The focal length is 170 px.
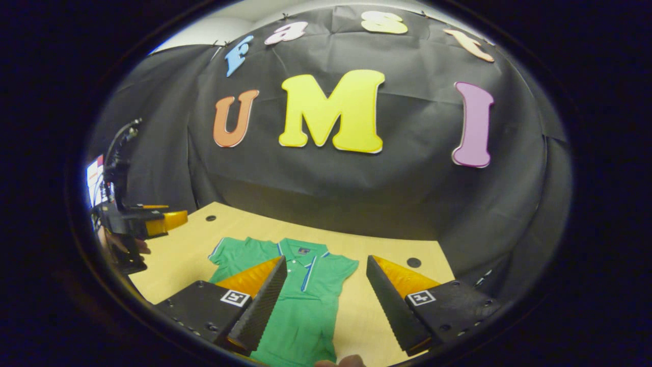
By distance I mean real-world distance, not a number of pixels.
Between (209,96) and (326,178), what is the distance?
0.835 metres

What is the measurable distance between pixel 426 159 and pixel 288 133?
0.440m

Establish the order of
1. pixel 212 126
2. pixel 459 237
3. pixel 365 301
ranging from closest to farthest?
1. pixel 365 301
2. pixel 459 237
3. pixel 212 126

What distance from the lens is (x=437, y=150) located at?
1.211ft

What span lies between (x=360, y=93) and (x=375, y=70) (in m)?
0.115

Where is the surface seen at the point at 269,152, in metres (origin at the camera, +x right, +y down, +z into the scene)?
(-0.207, -0.146, 0.548)

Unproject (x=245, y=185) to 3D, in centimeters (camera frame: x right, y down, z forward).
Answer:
(-34.8, -1.1, 63.2)

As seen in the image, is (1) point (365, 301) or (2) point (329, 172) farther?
(2) point (329, 172)

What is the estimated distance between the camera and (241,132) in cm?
56.4

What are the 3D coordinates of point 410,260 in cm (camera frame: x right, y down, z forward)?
(27.8, 27.4, 43.9)

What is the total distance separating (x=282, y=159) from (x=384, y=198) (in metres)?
0.370

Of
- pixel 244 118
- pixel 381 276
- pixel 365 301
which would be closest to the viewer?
pixel 381 276

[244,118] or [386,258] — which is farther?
[244,118]

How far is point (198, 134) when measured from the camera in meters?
0.650

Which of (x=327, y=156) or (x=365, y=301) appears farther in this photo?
(x=327, y=156)

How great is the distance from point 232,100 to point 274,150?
38.3cm

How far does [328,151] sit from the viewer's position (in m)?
0.485

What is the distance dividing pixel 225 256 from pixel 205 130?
2.324 ft

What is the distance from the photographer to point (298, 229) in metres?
0.617

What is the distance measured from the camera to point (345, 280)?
375mm

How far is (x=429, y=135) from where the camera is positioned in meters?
0.365

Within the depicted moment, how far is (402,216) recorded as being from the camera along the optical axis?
0.501 m

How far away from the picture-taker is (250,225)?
60.1 centimetres
